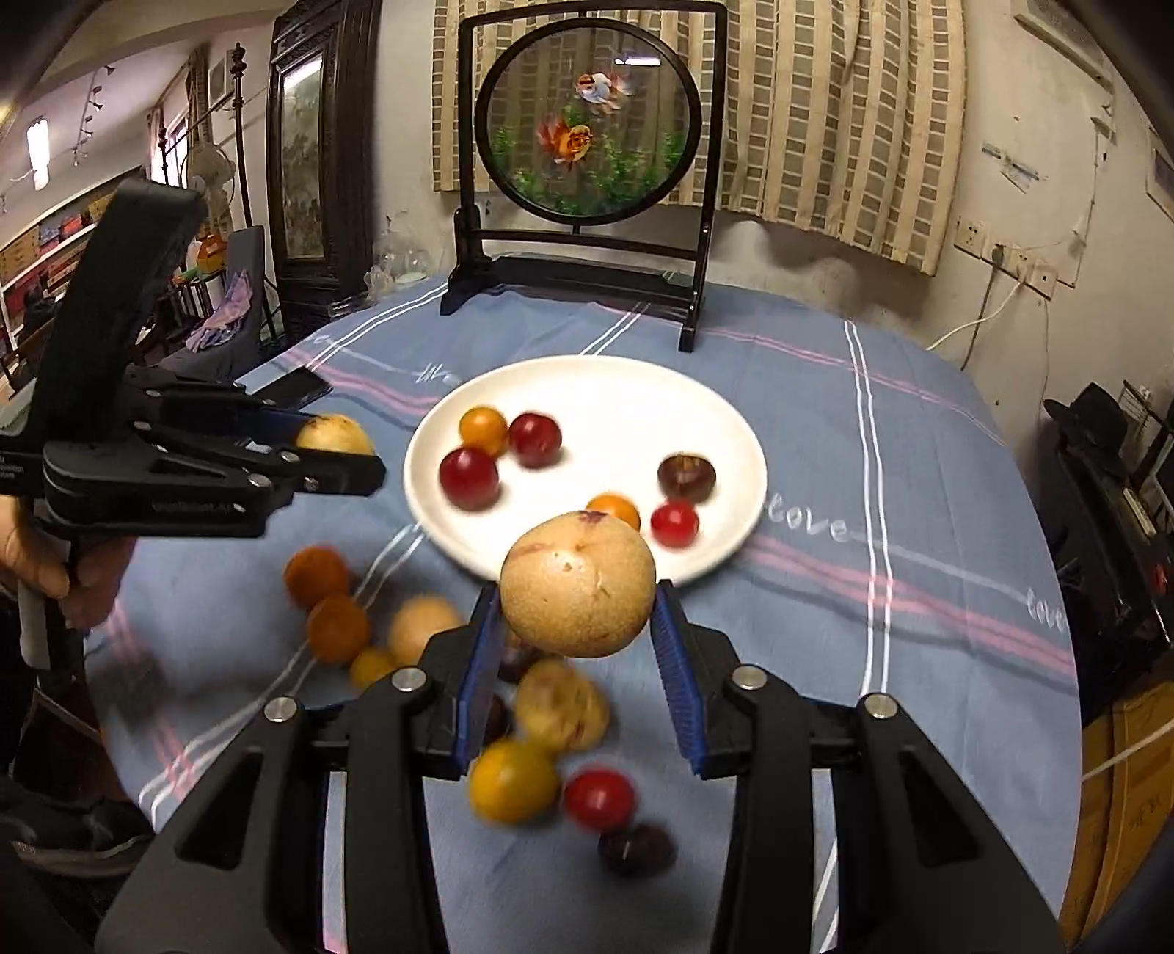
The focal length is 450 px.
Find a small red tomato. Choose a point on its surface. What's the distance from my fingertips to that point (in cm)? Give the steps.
Where the fingertips would meet: pixel (584, 603), depth ≈ 12.9 cm
Small red tomato: pixel (674, 521), depth ≈ 26.9 cm
Forward = object depth - fingertip depth = 26.9 - 12.9 = 14.0 cm
Right of the fingertips ≈ 5.6 cm
Down from the fingertips ≈ -1.1 cm
Total distance = √(forward² + right² + down²) = √(14.0² + 5.6² + (-1.1)²) = 15.1 cm
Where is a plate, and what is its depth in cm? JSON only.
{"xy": [621, 412], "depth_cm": 39.0}
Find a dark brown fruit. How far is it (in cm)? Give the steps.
Pixel: (687, 475)
Edge pixels: (658, 471), (715, 484)
Size in pixels = √((715 - 658)² + (484 - 471)²) = 58 px
Actual size ≈ 4.0 cm
Distance = focal length × actual size / size in pixels = 450 × 4.0 / 58 = 31.0 cm
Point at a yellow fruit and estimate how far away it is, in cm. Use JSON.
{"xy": [515, 783], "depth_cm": 15.2}
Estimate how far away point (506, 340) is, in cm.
50.0
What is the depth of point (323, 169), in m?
1.130
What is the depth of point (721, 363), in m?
0.480
